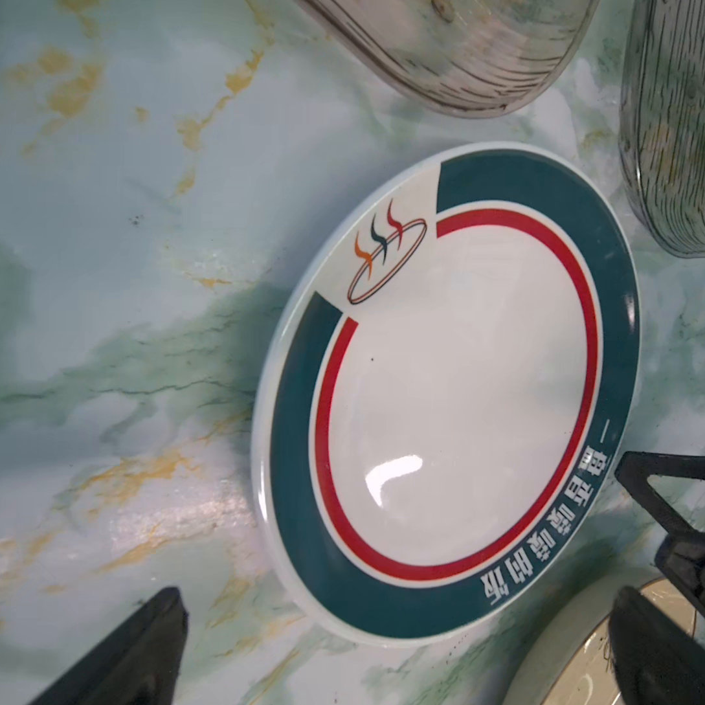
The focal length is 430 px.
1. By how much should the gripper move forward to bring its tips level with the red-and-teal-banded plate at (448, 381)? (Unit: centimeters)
About 9.0 centimeters along the axis.
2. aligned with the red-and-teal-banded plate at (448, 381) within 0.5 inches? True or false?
false
